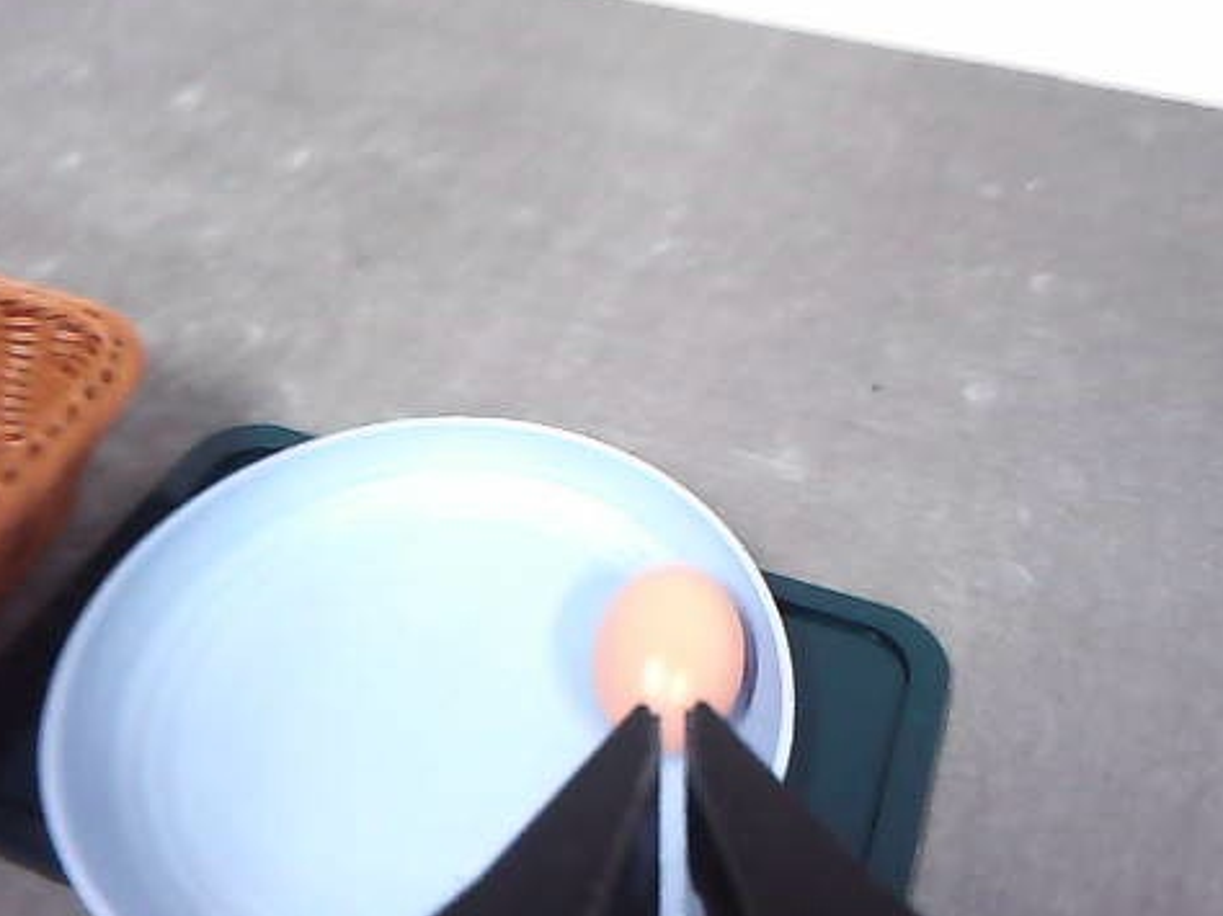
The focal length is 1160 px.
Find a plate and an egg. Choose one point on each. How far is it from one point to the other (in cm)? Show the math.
Plate: at (321, 695), depth ≈ 34.2 cm
Egg: at (672, 630), depth ≈ 31.9 cm
Offset in the image plane ≈ 10.5 cm
Depth offset = 34.2 − 31.9 = 2.3 cm
Total distance = √(offset in the image plane² + depth offset²) = √(10.5² + 2.3²) = 10.7 cm
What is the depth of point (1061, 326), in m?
0.49
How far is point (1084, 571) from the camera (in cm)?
40.2
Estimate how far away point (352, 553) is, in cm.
37.5
